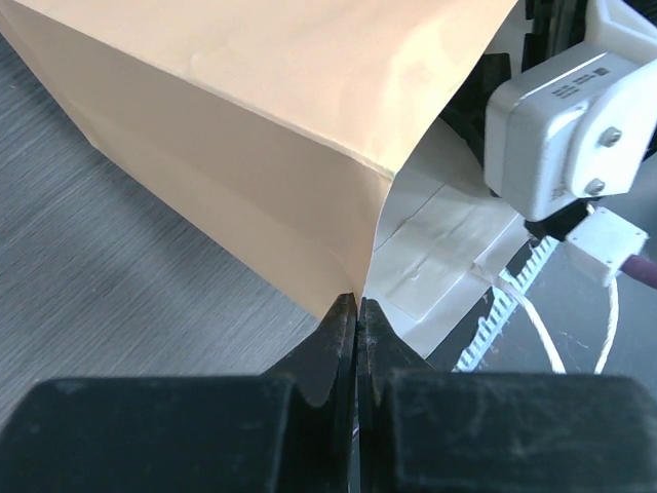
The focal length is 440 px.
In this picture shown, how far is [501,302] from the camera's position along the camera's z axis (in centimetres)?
45.8

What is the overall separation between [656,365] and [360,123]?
2.189ft

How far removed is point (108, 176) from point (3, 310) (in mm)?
106

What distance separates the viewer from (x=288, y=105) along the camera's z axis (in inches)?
4.71

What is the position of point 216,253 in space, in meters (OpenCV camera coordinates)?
(-0.085, 0.005, 0.345)

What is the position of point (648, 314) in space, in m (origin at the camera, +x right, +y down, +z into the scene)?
(0.434, 0.093, 0.565)

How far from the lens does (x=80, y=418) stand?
0.110 feet

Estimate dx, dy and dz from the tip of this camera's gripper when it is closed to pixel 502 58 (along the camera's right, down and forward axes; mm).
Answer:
(89, -125, 93)

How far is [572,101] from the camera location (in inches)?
4.52

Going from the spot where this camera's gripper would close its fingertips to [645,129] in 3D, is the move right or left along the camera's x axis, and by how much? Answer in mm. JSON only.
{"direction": "right", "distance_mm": 86}

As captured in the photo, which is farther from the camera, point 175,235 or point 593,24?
point 175,235

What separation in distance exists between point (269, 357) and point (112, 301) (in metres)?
0.122

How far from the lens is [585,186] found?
132 millimetres

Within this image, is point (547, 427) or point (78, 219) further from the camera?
point (78, 219)

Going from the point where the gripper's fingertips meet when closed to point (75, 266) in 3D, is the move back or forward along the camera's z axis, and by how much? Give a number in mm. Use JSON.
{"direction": "forward", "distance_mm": 159}

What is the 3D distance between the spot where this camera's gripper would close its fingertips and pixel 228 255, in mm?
217

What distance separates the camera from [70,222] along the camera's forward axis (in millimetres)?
307

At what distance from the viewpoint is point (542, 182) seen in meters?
0.128

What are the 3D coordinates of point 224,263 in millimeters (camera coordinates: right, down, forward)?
(-79, 13, 347)

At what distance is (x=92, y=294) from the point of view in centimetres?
31.1

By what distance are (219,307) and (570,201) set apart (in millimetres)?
268

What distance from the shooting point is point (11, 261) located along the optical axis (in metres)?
0.294

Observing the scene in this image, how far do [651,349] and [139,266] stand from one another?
635 mm

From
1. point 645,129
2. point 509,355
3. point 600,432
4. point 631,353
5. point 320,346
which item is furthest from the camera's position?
point 631,353

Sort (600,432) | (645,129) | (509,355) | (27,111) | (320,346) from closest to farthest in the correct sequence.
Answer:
(600,432) → (320,346) → (645,129) → (27,111) → (509,355)

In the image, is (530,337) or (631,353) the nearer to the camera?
(530,337)

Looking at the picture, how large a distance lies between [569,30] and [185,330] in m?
0.298
